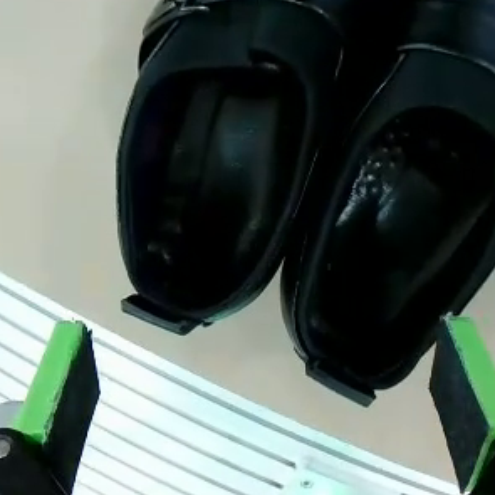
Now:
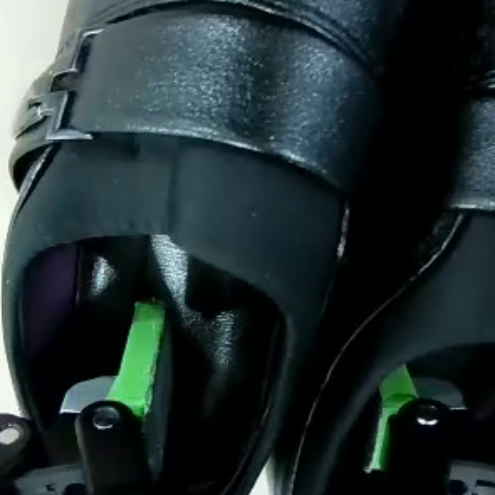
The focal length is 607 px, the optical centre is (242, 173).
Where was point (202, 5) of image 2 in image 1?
out of view
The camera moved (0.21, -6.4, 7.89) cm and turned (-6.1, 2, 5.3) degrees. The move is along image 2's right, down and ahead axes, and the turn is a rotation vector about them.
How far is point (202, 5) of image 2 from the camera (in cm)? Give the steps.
Same point in image 1: out of view, so can't triangulate
Estimated depth ≈ 9.8 cm
